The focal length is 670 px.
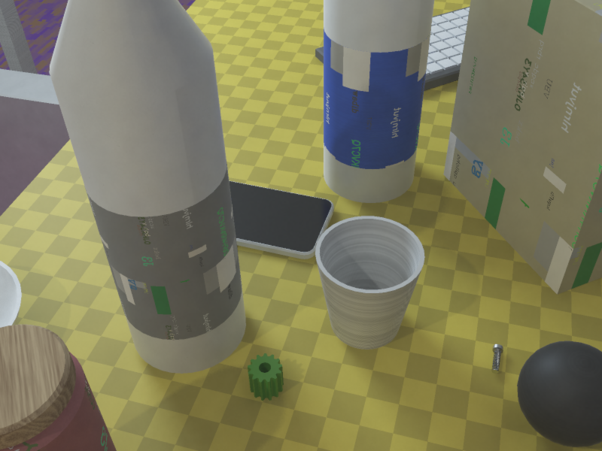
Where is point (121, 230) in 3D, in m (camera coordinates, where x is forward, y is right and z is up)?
(0.399, -0.107, -0.003)

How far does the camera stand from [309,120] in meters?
0.729

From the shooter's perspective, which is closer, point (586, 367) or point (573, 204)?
point (586, 367)

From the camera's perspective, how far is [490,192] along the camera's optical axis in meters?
0.587

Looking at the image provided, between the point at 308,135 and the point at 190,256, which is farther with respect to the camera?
the point at 308,135

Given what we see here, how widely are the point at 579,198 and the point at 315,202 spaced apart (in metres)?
0.230

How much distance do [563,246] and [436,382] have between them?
5.74 inches

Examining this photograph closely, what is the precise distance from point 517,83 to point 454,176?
5.54 inches

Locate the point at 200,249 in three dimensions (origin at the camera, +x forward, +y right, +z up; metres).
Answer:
(0.419, -0.063, -0.015)

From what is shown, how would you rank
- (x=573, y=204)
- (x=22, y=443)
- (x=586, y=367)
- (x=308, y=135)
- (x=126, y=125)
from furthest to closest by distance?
(x=308, y=135) > (x=573, y=204) > (x=586, y=367) > (x=126, y=125) > (x=22, y=443)

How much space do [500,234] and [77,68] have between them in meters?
0.395

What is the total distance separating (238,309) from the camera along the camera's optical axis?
49.3cm

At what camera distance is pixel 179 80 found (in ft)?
1.125

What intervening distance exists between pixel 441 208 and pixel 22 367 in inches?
15.97

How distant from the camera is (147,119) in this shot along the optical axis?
0.345 meters

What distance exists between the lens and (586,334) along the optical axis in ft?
1.677

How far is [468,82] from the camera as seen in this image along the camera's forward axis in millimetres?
570

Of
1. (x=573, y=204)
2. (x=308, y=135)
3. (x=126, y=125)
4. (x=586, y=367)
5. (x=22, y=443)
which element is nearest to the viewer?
(x=22, y=443)

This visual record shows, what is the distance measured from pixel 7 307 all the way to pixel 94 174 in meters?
0.205

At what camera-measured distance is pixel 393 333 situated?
0.500m

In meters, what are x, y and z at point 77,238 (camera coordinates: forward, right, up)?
(0.601, -0.199, -0.012)

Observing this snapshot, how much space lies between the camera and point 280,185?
0.650 meters

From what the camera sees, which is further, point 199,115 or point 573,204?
point 573,204
